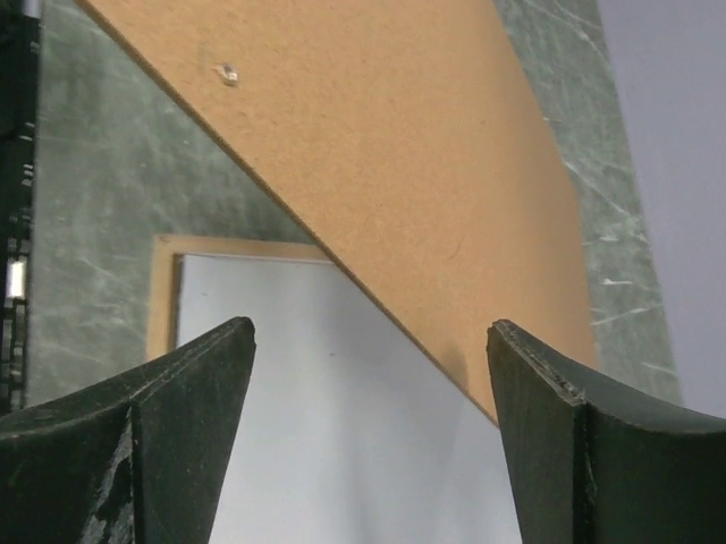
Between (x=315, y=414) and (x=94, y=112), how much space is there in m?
0.335

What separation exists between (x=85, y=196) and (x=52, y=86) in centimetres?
10.4

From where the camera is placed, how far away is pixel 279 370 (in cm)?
45.1

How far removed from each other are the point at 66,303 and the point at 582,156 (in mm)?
611

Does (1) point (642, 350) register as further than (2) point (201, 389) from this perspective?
Yes

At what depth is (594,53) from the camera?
0.698m

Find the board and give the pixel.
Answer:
[410, 147]

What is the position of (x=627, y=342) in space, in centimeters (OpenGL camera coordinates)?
(33.3, -8.9, -59.9)

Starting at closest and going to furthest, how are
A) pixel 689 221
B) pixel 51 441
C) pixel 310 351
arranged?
pixel 51 441, pixel 310 351, pixel 689 221

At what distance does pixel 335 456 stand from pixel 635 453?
0.422m

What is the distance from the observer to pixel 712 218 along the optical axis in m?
0.572

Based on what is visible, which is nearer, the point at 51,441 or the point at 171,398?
the point at 51,441

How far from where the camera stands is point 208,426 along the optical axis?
0.383ft

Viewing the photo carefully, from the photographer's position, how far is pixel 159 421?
93mm

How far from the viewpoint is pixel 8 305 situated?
1.288 feet

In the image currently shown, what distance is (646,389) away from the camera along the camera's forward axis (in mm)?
593

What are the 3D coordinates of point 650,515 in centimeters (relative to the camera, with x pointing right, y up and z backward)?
(3.5, -3.0, -5.8)

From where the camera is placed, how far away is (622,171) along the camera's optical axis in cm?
66.3
